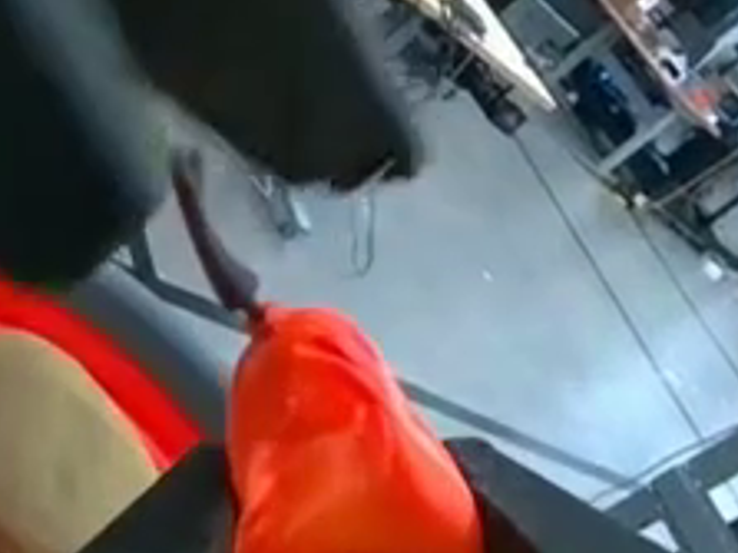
Q: Estimate the distance between the camera and the spot at pixel 306,21. Answer in meters. Reply in plain English.
A: Approximately 0.10 meters.
Q: Which one is closer up, the spot at pixel 14,250 or the spot at pixel 587,51? Reply in plain English.
A: the spot at pixel 14,250
Q: Please report the distance between the lens and the spot at pixel 309,233. Answer in meters. Reply in plain English.
A: Estimated at 3.31 meters.
